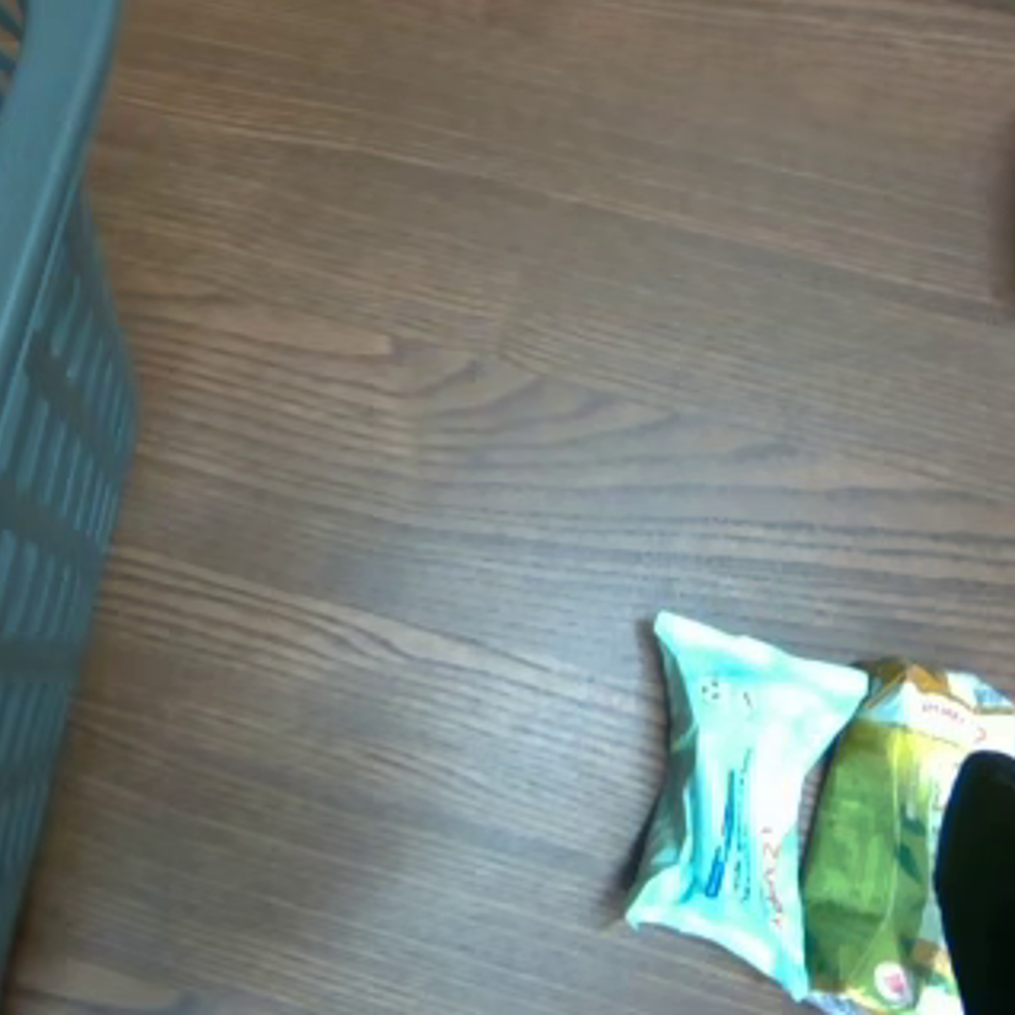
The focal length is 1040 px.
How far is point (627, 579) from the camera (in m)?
0.451
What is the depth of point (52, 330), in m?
0.268
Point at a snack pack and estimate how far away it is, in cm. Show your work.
Location: (767, 700)
Endpoints: (705, 936), (763, 642)
Apparent size = √((763 − 705)² + (936 − 642)²) = 300 px
Real size ≈ 11.7 cm
Distance from the camera = focal length × real size / apparent size = 1040 × 11.7 / 300 = 40.6 cm
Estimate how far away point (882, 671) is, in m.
0.430
